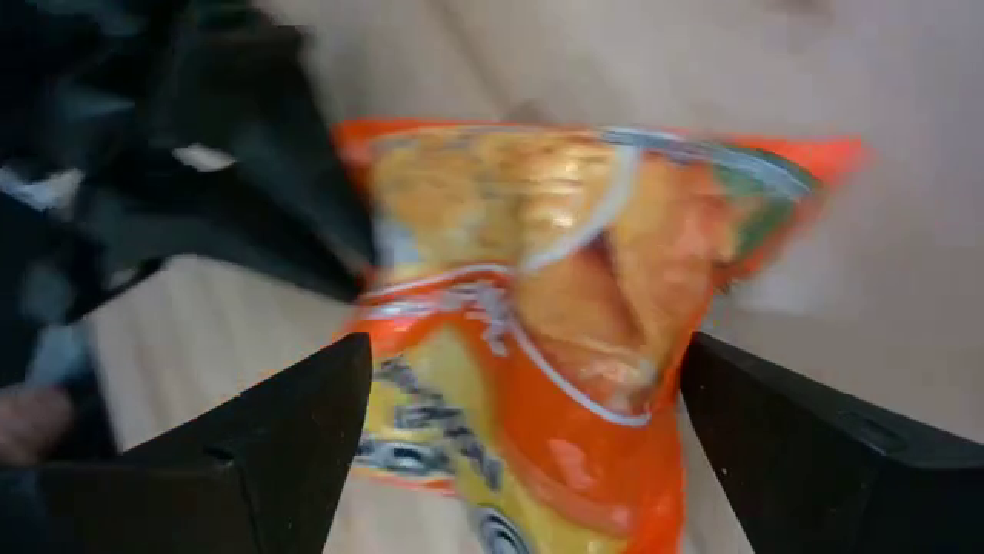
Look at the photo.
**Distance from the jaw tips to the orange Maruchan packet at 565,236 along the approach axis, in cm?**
Roughly 0.5 centimetres.

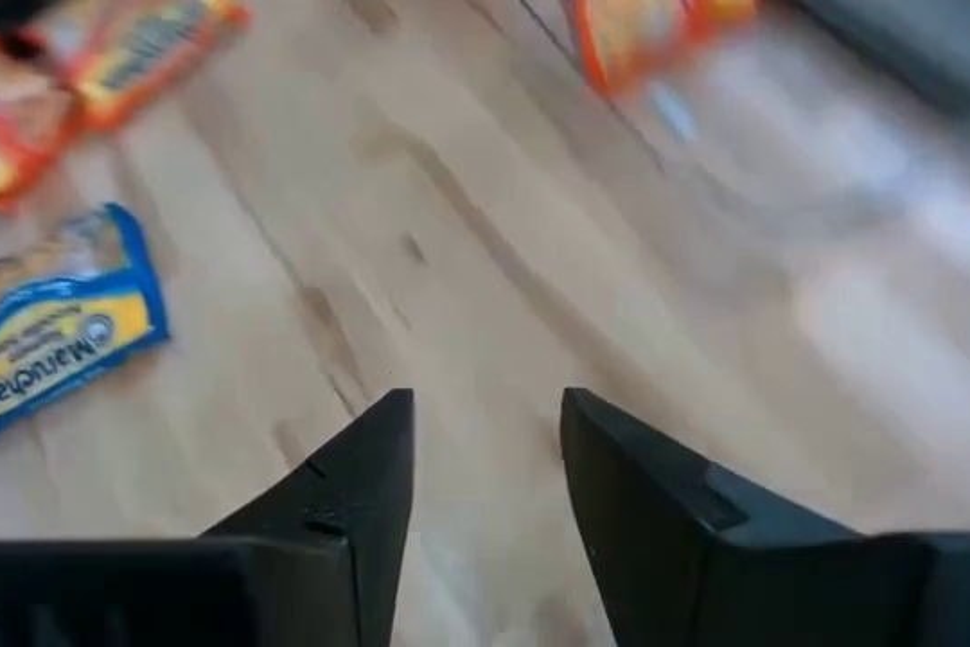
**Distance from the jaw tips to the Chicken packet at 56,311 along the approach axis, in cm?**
Roughly 23.5 centimetres.

